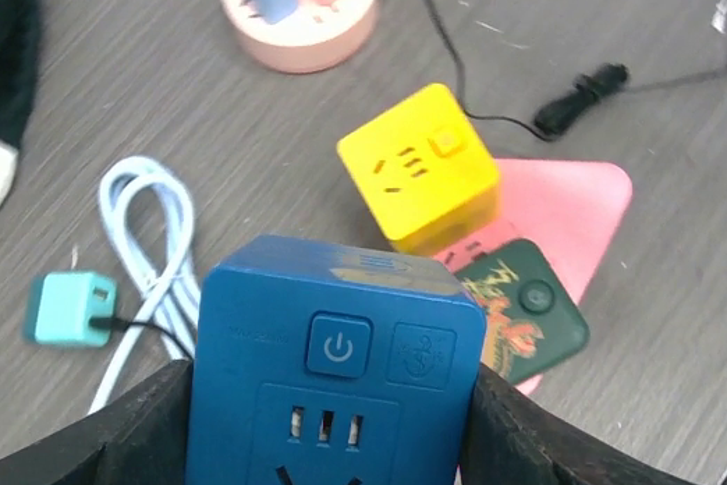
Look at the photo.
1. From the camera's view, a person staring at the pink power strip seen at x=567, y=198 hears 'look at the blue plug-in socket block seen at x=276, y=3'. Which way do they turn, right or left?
left
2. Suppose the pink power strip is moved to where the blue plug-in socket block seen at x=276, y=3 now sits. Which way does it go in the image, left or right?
left
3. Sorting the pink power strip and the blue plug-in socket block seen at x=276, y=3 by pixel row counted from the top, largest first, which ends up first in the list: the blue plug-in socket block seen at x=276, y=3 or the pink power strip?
the pink power strip
